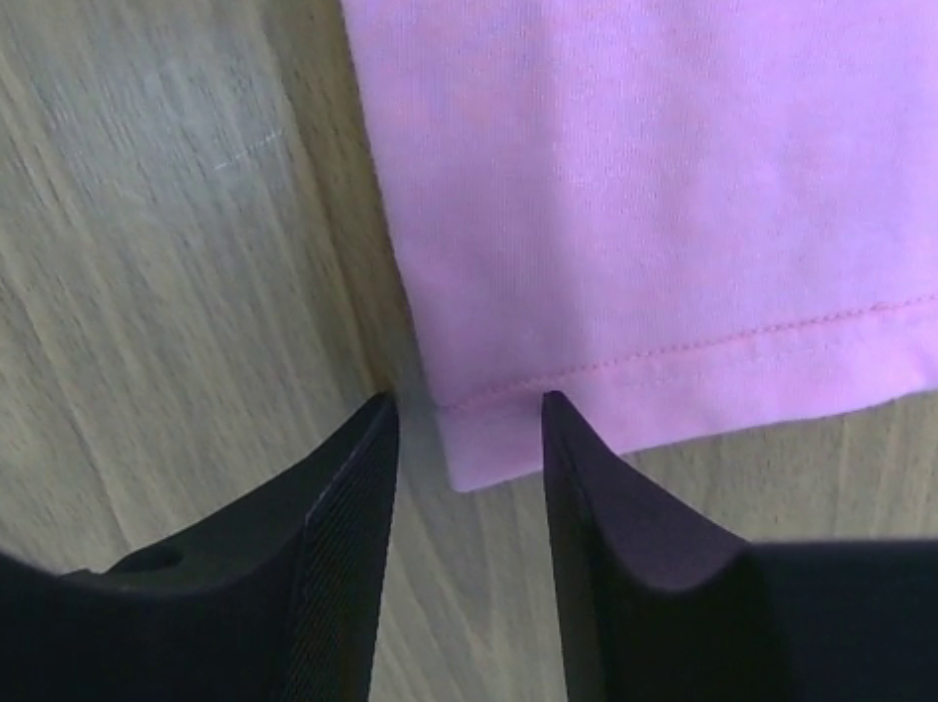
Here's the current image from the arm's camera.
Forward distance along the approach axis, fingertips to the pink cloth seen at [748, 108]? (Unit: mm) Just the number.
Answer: 26
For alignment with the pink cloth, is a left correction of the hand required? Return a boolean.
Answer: False
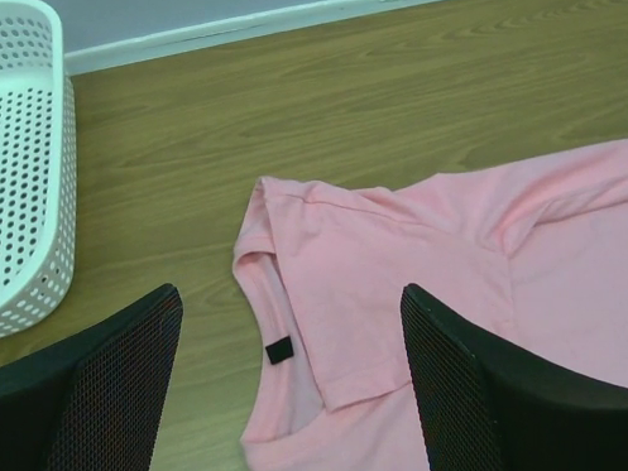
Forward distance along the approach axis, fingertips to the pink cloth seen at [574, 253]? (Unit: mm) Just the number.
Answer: 173
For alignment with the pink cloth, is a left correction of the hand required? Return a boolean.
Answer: False
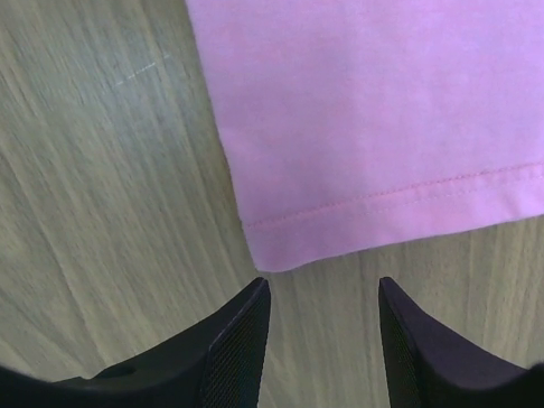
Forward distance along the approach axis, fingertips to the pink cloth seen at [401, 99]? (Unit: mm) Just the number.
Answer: 41
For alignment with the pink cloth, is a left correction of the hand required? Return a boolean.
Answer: False
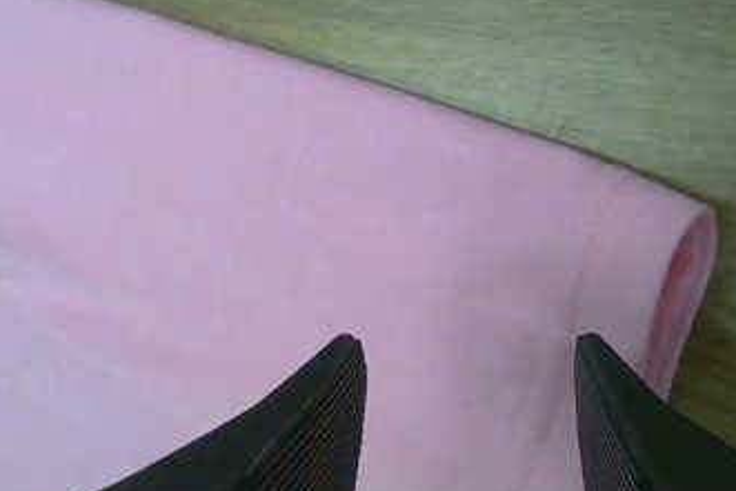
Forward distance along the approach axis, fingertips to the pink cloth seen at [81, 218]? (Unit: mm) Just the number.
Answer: 86
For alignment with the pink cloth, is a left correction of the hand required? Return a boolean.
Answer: True
